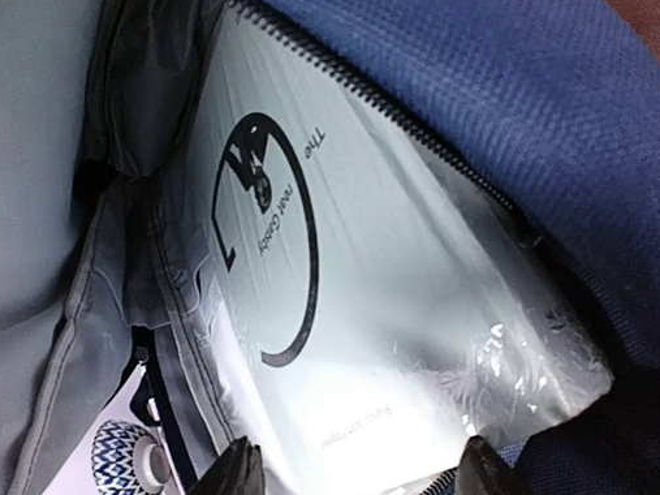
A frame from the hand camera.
The real-world distance between the spot at x=500, y=343 and the spot at x=117, y=156 is approximately 30.5 centimeters.
Relative to the camera, the spot at x=117, y=156 sits at a depth of 30.2 centimeters.
In the comparison between the spot at x=175, y=348 and the spot at x=470, y=414, the closer to the camera is the spot at x=470, y=414.
The estimated distance from the spot at x=141, y=239 to the spot at x=470, y=414 is 30.8 centimeters.
In this image, the depth of the spot at x=141, y=239 is roughly 33.5 centimeters.
In this photo, of the spot at x=500, y=343 and the spot at x=352, y=279, the more distant one is the spot at x=352, y=279.
